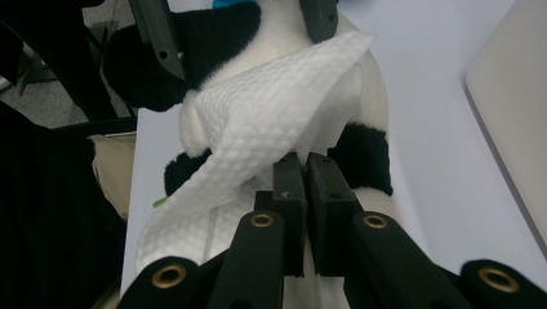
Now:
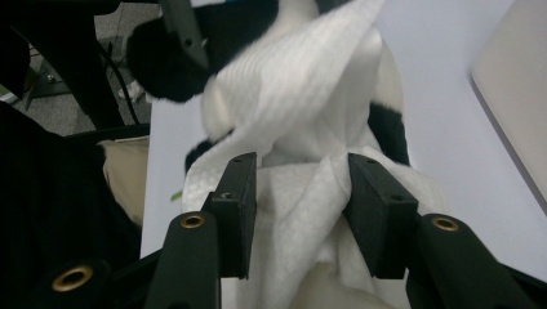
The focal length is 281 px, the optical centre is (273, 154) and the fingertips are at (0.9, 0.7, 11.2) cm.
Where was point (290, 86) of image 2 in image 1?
[258, 124]
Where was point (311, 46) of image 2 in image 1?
[286, 83]
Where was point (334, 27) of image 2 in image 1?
[314, 64]
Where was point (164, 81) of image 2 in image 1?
[143, 90]
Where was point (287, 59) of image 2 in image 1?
[259, 94]
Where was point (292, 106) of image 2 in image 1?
[257, 144]
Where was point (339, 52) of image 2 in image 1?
[314, 91]
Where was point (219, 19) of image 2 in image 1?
[199, 30]
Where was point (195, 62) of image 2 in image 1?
[172, 74]
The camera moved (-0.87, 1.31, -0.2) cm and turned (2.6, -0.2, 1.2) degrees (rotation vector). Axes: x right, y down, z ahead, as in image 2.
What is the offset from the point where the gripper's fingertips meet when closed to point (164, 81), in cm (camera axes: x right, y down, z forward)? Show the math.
Match in image 1: (143, 90)
Lens distortion: small
Without the rotation = (143, 90) rotated by (-2.6, 0.2, -1.2) degrees = (144, 106)
Parallax in y = 106 − 81 = 25 px
Pixels from centre = 106 − 154 = -48 px
Depth = (focal length × move down − pixels from centre × move ahead) / parallax = (281 × 1.31 − (-48) × (-0.2)) / 25 = (368.11 − 9.6) / 25 = 358.51 / 25 = 14.3 cm
Right of the camera = (x − centre x) × depth / focal length = (164 − 273) × 14.3 / 281 = -5.5 cm
Down from the camera = (y − centre y) × depth / focal length = (81 − 154) × 14.3 / 281 = -3.7 cm
From the fingertips = (right, down, depth) − fingertips = (-5.5, -3.7, 14.3) − (0.9, 0.7, 11.2) = (-6.4, -4.4, 3.1) cm
Would the fingertips close on that exact spot? no
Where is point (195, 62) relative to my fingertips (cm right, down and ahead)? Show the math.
Match in image 1: (172, 74)
Lens distortion: small
Without the rotation = (172, 74) rotated by (-2.6, 0.2, -1.2) degrees = (173, 90)
Parallax in y = 90 − 62 = 28 px
Pixels from centre = 90 − 154 = -64 px
Depth = (focal length × move down − pixels from centre × move ahead) / parallax = (281 × 1.31 − (-64) × (-0.2)) / 28 = (368.11 − 12.8) / 28 = 355.31 / 28 = 12.7 cm
Right of the camera = (x − centre x) × depth / focal length = (195 − 273) × 12.7 / 281 = -3.5 cm
Down from the camera = (y − centre y) × depth / focal length = (62 − 154) × 12.7 / 281 = -4.2 cm
From the fingertips = (right, down, depth) − fingertips = (-3.5, -4.2, 12.7) − (0.9, 0.7, 11.2) = (-4.4, -4.9, 1.5) cm
Would the fingertips close on that exact spot? no
